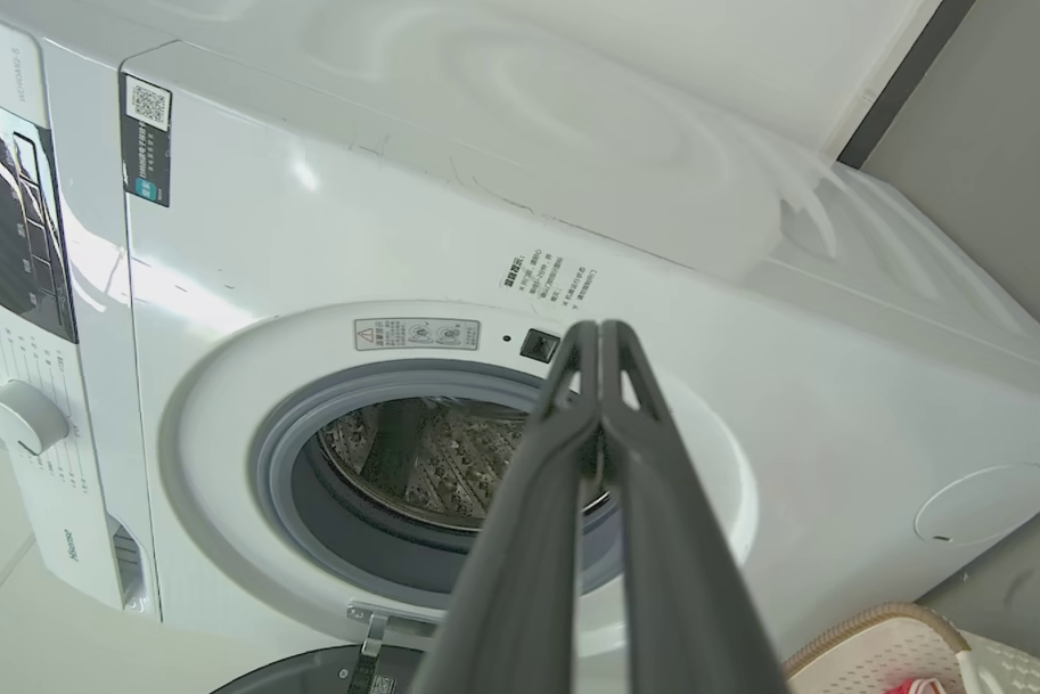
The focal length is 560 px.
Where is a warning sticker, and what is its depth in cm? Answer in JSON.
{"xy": [382, 333], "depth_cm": 37.0}
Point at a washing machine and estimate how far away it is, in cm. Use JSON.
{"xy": [305, 182], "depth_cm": 28.9}
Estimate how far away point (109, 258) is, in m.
0.317
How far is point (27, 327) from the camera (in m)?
0.355
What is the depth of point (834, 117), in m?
0.890
